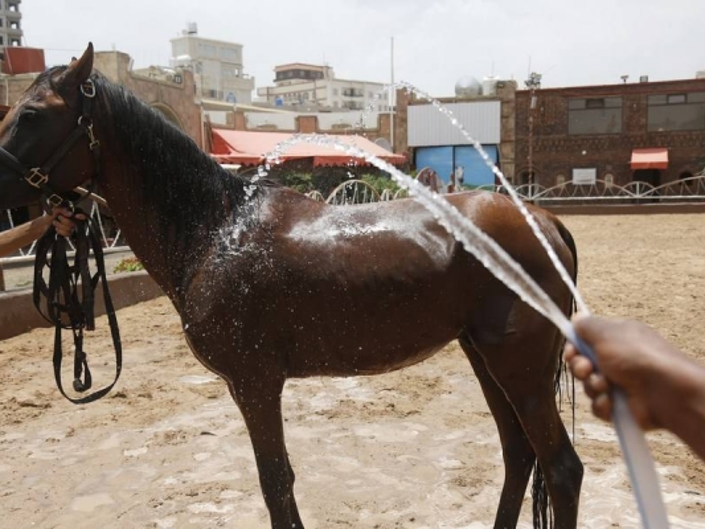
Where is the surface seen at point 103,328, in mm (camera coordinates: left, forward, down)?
(3272, 7970, 844)

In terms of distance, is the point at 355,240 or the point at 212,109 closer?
the point at 355,240

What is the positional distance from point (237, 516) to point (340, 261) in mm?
1748

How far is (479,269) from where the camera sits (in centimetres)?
271

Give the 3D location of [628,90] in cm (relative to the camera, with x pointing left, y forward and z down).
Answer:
(-1572, 3462, -989)

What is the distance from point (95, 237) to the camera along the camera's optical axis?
110 inches

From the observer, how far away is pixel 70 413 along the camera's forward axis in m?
5.18

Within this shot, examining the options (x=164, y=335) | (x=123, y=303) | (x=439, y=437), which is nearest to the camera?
(x=439, y=437)

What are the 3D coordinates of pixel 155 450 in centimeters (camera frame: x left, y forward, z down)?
(143, 440, 135)

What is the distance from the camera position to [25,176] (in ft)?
8.08

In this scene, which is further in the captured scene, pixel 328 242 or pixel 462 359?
pixel 462 359

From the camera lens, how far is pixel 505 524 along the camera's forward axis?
3.07m

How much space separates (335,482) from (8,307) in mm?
5504

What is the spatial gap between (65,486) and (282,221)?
2470mm

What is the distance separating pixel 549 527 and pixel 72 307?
8.56ft

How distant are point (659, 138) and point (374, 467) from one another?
36.1m

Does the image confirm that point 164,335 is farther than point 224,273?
Yes

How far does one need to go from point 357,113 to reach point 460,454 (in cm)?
4192

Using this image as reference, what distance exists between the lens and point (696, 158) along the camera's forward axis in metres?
34.2

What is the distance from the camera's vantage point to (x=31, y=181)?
8.11 ft

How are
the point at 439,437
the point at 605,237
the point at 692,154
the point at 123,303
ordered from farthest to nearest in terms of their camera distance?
the point at 692,154 > the point at 605,237 > the point at 123,303 > the point at 439,437

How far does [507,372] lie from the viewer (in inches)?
105

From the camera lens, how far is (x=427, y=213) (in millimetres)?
2861
